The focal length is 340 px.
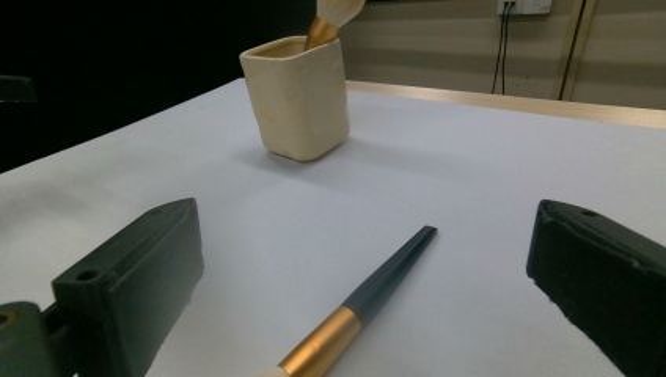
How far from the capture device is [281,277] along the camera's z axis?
0.760ft

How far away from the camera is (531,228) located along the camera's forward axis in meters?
0.24

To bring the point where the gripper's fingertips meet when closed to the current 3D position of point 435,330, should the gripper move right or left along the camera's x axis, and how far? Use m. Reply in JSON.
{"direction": "right", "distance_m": 0.047}

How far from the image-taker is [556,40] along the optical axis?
1191mm

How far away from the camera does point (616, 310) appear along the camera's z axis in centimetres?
6.5

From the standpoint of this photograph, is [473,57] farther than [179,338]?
Yes

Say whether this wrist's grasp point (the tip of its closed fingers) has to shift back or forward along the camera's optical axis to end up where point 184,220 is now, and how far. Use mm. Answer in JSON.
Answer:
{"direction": "back", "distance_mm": 33}

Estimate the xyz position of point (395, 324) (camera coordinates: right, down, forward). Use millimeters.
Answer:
(35, 77, 191)

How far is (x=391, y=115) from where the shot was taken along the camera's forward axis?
0.43m

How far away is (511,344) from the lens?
0.17 m

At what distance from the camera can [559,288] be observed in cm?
7.9

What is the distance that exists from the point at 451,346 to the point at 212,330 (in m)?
0.14

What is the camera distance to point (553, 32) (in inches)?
46.59

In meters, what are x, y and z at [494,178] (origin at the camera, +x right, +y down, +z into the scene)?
(0.138, -0.008, 0.290)

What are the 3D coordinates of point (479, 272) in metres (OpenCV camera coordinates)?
(0.092, 0.053, 0.212)

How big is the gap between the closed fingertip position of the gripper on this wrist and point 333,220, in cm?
16.2

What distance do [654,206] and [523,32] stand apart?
1.24 metres

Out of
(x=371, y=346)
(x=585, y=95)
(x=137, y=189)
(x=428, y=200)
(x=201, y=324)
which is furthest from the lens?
(x=585, y=95)

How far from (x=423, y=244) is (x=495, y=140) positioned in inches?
6.87

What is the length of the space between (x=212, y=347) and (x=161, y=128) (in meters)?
0.41

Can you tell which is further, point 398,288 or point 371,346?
point 398,288

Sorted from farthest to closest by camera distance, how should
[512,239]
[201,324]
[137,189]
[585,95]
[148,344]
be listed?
[585,95]
[137,189]
[512,239]
[201,324]
[148,344]

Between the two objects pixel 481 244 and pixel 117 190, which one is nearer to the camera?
pixel 481 244

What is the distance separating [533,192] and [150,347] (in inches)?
11.11

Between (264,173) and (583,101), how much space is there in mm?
1369

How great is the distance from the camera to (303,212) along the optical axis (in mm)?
288

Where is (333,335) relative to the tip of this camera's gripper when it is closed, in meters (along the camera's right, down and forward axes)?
(-0.008, 0.069, 0.062)
